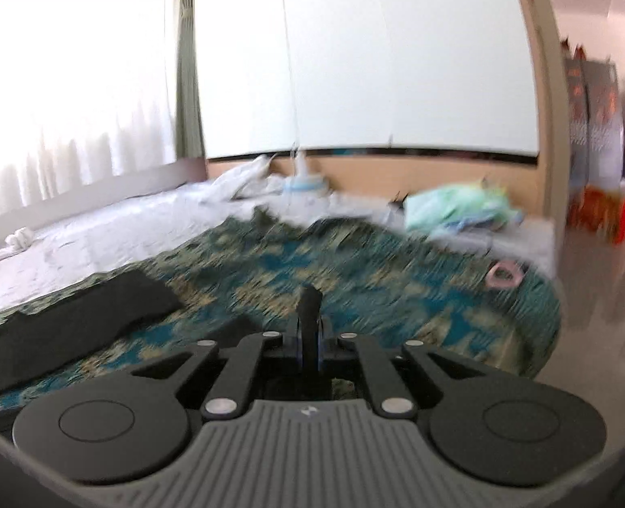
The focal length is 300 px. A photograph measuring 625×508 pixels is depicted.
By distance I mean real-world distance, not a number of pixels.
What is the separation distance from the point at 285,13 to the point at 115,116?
3.469ft

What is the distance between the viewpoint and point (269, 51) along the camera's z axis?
0.918 meters

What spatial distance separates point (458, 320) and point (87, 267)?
67.8 cm

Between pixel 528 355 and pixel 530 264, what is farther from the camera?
pixel 530 264

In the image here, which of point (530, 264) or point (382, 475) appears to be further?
point (530, 264)

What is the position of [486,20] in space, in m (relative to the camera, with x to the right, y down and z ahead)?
(0.381, -0.505, 0.427)

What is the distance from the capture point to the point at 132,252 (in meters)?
0.578

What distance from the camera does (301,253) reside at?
17.66 inches

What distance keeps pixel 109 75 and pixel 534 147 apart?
1835 millimetres

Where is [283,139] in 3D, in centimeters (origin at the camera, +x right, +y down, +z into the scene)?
(-10.1, -40.5, 101.4)

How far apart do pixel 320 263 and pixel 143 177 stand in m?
1.462

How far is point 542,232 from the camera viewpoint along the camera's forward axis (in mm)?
432

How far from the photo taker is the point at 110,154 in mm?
1283

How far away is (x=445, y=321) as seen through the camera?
0.859 ft

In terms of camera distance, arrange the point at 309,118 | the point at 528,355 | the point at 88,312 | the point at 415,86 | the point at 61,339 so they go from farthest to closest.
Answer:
the point at 309,118 → the point at 415,86 → the point at 88,312 → the point at 61,339 → the point at 528,355

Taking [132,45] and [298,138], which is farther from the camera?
[132,45]

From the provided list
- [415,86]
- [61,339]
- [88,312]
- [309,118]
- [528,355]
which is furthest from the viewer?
[309,118]

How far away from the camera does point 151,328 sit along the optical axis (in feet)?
1.025

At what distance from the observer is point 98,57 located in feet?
3.441

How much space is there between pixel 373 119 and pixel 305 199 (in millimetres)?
288

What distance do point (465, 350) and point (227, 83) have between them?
1349 mm

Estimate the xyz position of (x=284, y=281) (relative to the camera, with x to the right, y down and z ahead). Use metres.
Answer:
(-0.035, 0.035, 0.382)

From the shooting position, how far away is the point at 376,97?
2.335ft
